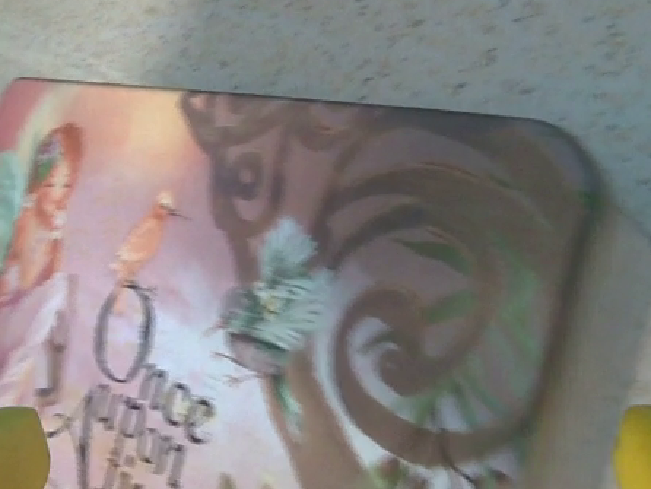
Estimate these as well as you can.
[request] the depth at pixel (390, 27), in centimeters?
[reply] Roughly 22.4 cm.
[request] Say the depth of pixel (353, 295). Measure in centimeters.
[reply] That's 11.1 cm.
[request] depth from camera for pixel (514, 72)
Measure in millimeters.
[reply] I'd estimate 189 mm.
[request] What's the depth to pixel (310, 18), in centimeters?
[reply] The depth is 25.3 cm.
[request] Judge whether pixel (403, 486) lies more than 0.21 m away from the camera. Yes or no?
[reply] No.
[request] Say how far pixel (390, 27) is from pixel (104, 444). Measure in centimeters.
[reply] I'd say 17.8 cm.
